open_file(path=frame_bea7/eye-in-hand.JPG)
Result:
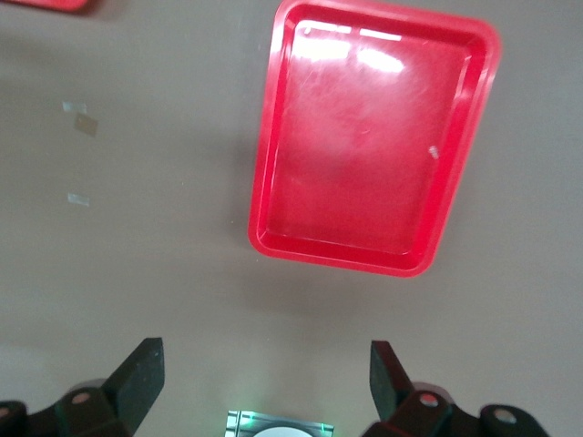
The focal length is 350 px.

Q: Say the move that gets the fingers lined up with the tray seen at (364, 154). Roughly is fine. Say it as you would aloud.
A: right one hundred nine millimetres, up one hundred eleven millimetres
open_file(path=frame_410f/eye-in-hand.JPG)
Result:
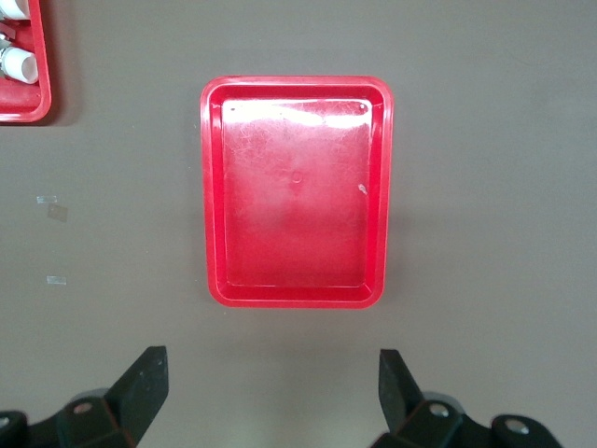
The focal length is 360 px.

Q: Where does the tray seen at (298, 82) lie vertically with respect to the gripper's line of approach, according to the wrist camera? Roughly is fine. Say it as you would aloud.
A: up two hundred thirteen millimetres
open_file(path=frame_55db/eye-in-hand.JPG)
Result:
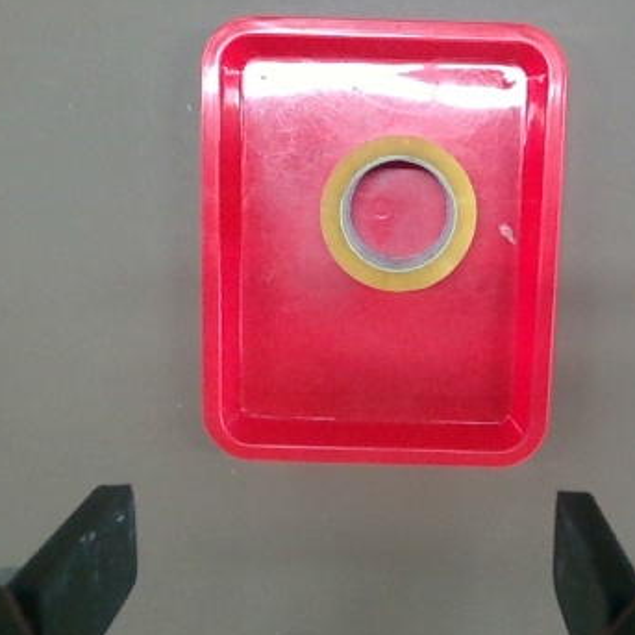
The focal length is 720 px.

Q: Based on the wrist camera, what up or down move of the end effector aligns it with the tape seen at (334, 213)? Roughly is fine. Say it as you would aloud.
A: up forty-three millimetres
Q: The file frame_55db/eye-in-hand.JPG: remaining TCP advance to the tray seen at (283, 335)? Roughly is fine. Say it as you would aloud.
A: four hundred one millimetres
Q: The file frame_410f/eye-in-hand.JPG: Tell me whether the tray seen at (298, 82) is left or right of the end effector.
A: right
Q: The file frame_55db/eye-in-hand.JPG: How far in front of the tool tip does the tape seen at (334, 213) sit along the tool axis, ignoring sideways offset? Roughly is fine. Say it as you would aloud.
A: three hundred fifty millimetres
